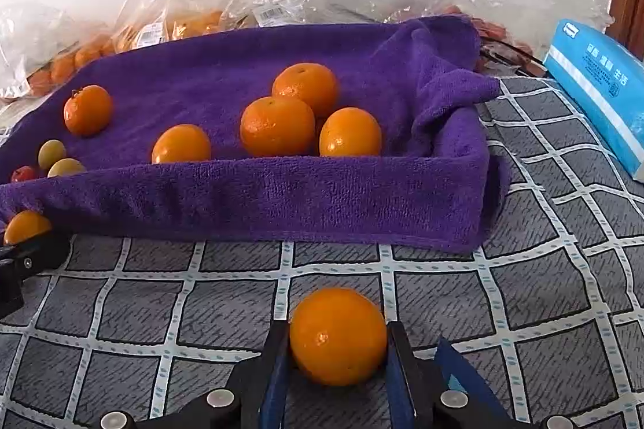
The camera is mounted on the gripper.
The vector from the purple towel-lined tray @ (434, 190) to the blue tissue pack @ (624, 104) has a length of 17.6 cm.
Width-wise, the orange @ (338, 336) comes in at 3.0 cm.
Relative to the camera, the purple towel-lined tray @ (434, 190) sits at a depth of 13.7 cm.
